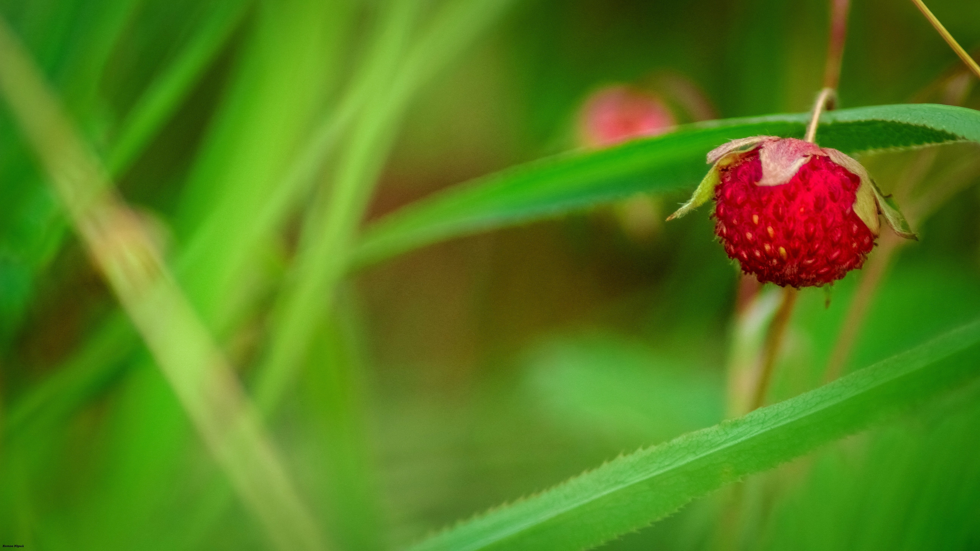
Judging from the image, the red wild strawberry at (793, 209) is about 16 millimeters long.
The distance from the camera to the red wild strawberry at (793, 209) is 67 millimeters.
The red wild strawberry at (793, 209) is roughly 10 millimeters across.
